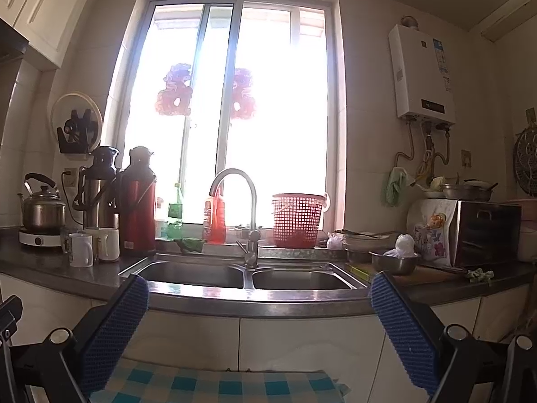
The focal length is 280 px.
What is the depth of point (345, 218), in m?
1.19
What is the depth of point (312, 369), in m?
0.64
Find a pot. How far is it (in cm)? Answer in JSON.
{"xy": [44, 209], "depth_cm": 81.7}
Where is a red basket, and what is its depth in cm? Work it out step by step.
Location: (296, 211)
Endpoints: (300, 193), (300, 248)
Size in pixels = 248 - 193 = 55 px
Real size: about 23.2 cm
Distance = focal length * real size / size in pixels = 280 * 23.2 / 55 = 118.1 cm
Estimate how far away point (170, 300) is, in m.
0.60
